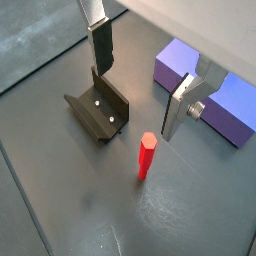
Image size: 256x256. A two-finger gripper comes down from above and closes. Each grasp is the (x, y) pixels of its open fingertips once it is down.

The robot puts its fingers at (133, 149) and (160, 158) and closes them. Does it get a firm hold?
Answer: Yes

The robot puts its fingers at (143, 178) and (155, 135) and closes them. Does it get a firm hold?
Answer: Yes

